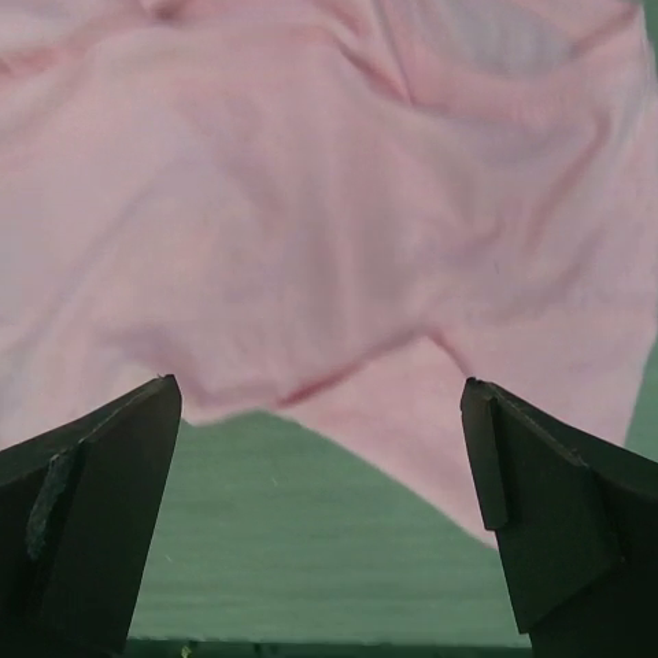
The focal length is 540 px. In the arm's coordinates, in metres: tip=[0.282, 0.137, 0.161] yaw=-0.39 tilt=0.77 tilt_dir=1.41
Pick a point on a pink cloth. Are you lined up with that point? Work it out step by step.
Pink cloth: at (324, 211)
Spot straight below the gripper: (383, 327)
Offset right in the picture ≈ -0.033 m
Offset up in the picture ≈ 0.062 m
Picture right, in the arm's axes = (cos(yaw), sin(yaw)) = (cos(-0.39), sin(-0.39)) = (0.925, -0.380)
Picture up, in the arm's axes = (-sin(yaw), cos(yaw)) = (0.380, 0.925)
Move = offset right × picture right + offset up × picture up = -0.033 × (0.925, -0.380) + 0.062 × (0.380, 0.925) = (-0.007, 0.070) m
Goal = tip + move = (0.282, 0.137) + (-0.007, 0.070) = (0.275, 0.207) m
Distance to move = √((-0.007)² + 0.070²) = 0.070 m
Lined up (within 0.02 m)? 0.070 ≥ 0.02, so no
